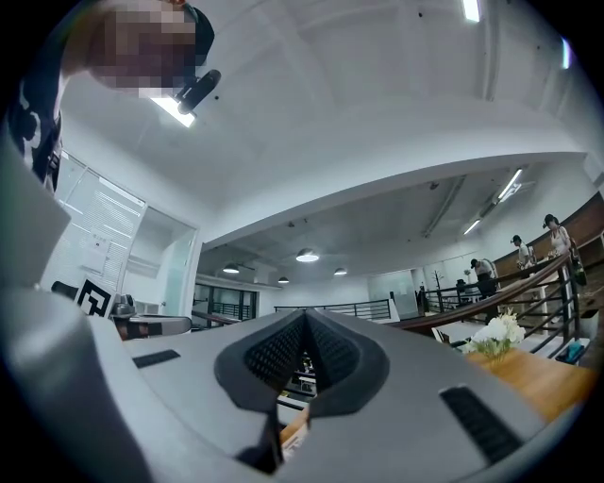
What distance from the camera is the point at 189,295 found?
1.727 meters

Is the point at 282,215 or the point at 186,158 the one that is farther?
the point at 186,158

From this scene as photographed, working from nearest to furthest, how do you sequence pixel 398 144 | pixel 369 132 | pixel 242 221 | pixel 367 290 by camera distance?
pixel 398 144 → pixel 369 132 → pixel 242 221 → pixel 367 290

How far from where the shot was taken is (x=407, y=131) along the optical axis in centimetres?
115.8

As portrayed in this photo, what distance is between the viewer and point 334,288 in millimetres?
6955

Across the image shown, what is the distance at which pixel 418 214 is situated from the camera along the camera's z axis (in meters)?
3.997

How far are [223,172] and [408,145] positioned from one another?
3.208 metres

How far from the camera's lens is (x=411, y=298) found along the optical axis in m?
6.058

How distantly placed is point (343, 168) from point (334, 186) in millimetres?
255

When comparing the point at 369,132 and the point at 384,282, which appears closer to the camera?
the point at 369,132

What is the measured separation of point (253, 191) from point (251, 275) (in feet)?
13.080

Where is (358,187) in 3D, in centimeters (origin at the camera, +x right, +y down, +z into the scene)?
(50.6, -49.2, 123.3)

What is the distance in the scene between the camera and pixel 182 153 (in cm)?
206.3

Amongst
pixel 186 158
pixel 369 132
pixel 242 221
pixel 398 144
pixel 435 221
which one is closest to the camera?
pixel 398 144

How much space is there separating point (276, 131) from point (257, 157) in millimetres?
634

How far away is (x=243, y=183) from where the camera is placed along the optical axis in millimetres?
2390

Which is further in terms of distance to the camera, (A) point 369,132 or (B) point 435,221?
(B) point 435,221

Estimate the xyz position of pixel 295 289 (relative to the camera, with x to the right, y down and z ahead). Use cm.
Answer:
(-42.0, 264.3, 743.4)

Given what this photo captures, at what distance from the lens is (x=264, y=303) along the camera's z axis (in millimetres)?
7511

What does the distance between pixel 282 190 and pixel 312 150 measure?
2.359 feet

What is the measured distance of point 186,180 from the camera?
209.9cm

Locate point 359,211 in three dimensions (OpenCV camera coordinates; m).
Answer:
(1.592, -0.816, 3.904)

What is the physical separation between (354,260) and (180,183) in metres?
6.680
